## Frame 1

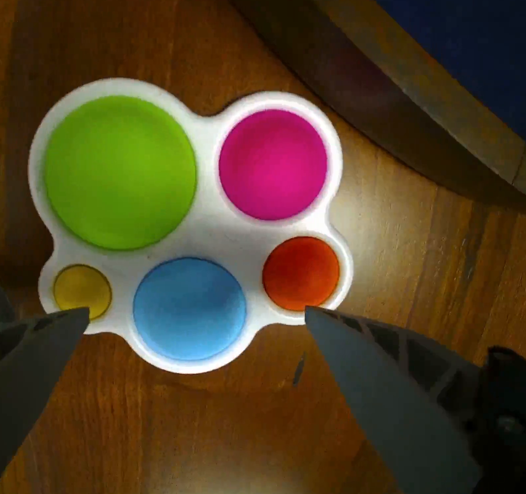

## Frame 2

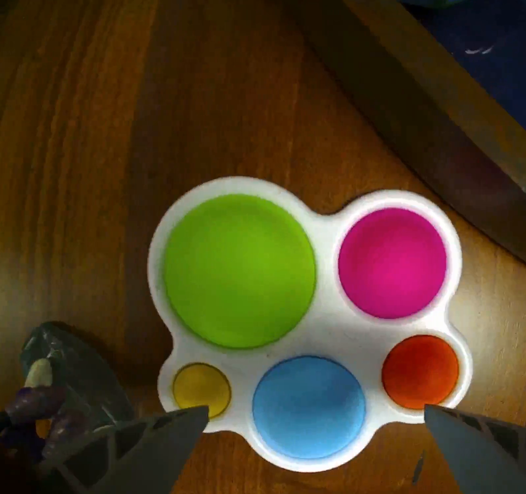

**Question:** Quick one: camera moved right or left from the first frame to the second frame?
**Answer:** left

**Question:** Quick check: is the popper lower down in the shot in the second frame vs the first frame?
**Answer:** yes

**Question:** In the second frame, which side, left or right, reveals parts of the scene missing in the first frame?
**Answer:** left

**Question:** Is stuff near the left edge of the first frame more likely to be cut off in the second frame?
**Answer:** no

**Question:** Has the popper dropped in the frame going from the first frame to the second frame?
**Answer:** yes

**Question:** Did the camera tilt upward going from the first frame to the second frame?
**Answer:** yes

